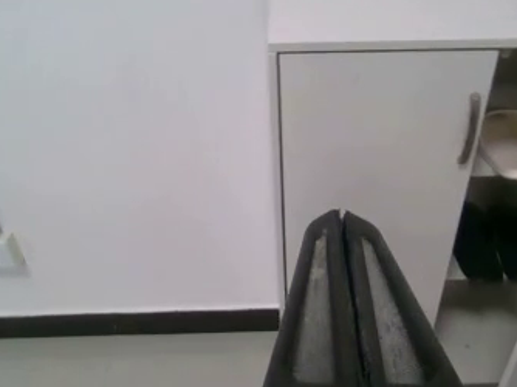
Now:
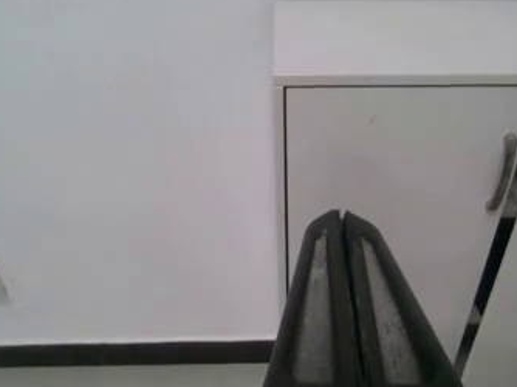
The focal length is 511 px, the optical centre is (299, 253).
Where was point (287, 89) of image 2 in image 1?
[280, 55]
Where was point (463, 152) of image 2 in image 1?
[435, 111]
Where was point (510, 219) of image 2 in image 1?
[479, 176]
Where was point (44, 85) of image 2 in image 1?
[63, 67]
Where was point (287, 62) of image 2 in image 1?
[280, 33]
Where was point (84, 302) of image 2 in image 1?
[98, 273]
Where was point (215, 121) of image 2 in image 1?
[218, 98]
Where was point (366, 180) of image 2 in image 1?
[351, 137]
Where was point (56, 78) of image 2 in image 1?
[74, 59]
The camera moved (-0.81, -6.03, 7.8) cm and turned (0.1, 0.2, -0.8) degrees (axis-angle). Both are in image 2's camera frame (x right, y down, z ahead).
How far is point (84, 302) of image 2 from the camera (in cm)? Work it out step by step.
Match in image 1: (98, 273)
Lens distortion: small
Without the rotation = (98, 273) rotated by (-0.1, -0.2, 0.8) degrees = (96, 271)
Disparity in y = 271 − 302 = -31 px
Pixels from centre = 271 − 253 = 18 px
Depth = (focal length × move down − pixels from centre × move ahead) ÷ disparity = (511 × (-6.03) − 18 × 7.8) ÷ (-31) = (-3081.33 − 140.4) ÷ (-31) = -3221.73 ÷ (-31) = 103.9 cm
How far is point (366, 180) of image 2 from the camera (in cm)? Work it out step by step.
Match in image 1: (351, 137)
Lens distortion: small
Without the rotation = (351, 137) rotated by (-0.1, -0.2, 0.8) degrees = (351, 139)
Disparity in y = 139 − 180 = -41 px
Pixels from centre = 139 − 253 = -114 px
Depth = (focal length × move down − pixels from centre × move ahead) ÷ disparity = (511 × (-6.03) − (-114) × 7.8) ÷ (-41) = (-3081.33 − (-889.2)) ÷ (-41) = -2192.13 ÷ (-41) = 53.5 cm
